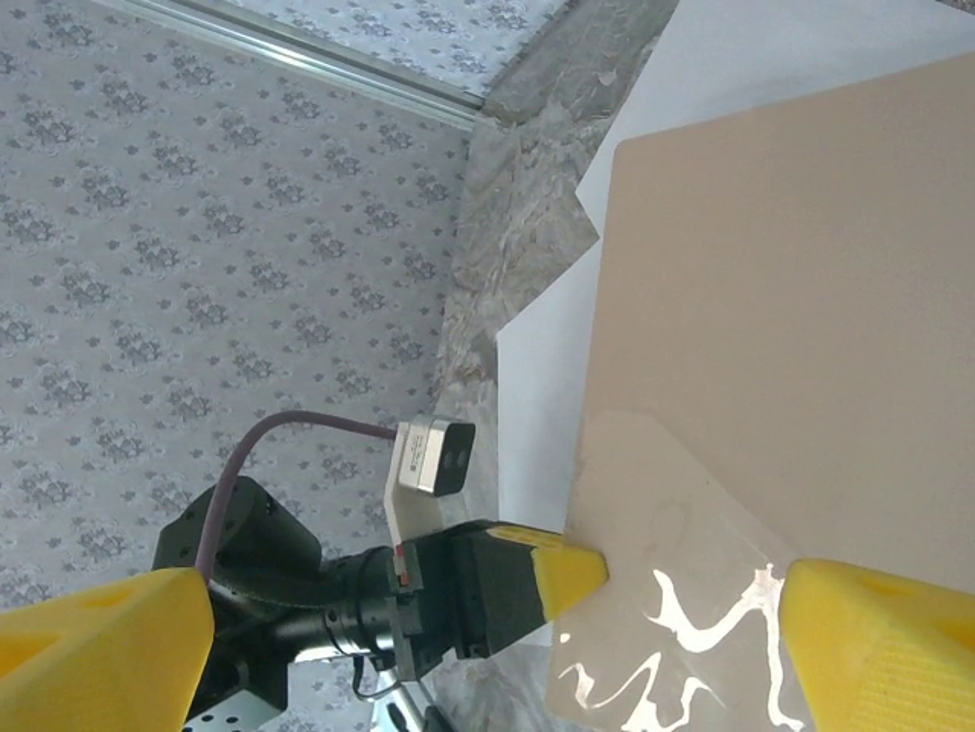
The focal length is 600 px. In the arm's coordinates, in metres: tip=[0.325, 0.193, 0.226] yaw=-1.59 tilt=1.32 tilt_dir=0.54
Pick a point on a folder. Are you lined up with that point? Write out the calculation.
Folder: pixel (791, 276)
Where the gripper would land if lowered straight down: right of the picture
Gap right in the picture: about -0.034 m
Gap up in the picture: about 0.138 m
Picture right, in the arm's axes = (cos(yaw), sin(yaw)) = (cos(-1.59), sin(-1.59)) = (-0.019, -1.000)
Picture up, in the arm's axes = (-sin(yaw), cos(yaw)) = (1.000, -0.019)
Move = gap right * picture right + gap up * picture up = -0.034 * (-0.019, -1.000) + 0.138 * (1.000, -0.019) = (0.139, 0.031) m
Goal = tip + move = (0.325, 0.193) + (0.139, 0.031) = (0.464, 0.224) m
Length of the move = sqrt(0.139^2 + 0.031^2) = 0.142 m
Lined up (within 0.02 m)? 0.142 >= 0.02, so no
